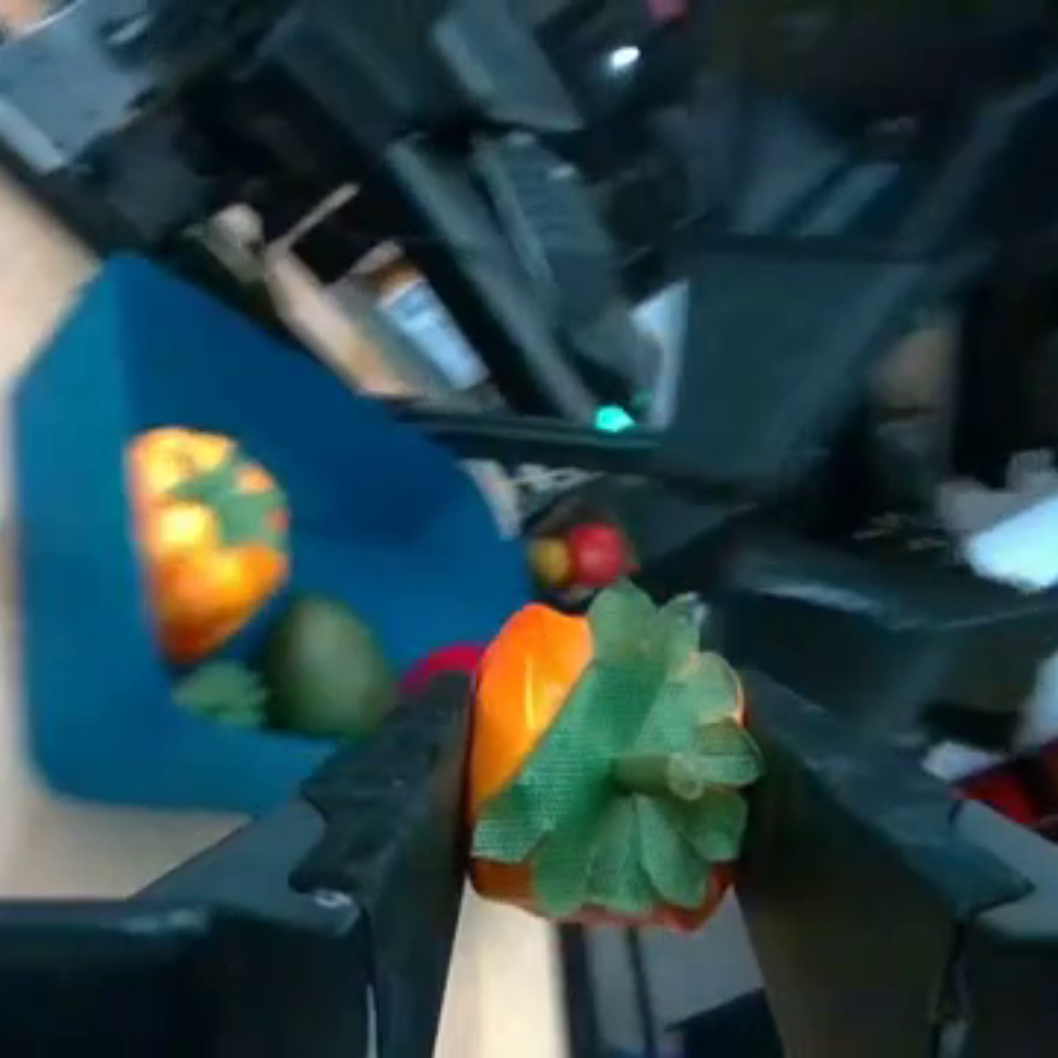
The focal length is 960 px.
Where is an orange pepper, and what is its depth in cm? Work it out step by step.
Position in the image: (213, 568)
Endpoints: (196, 432), (229, 635)
Apparent size = sqrt((229 - 196)^2 + (635 - 432)^2) = 206 px
Physical size ≈ 7.1 cm
Depth = focal length * physical size / apparent size = 960 * 7.1 / 206 = 33.1 cm
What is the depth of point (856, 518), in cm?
18.7
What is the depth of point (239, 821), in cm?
34.0
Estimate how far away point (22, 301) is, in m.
0.39
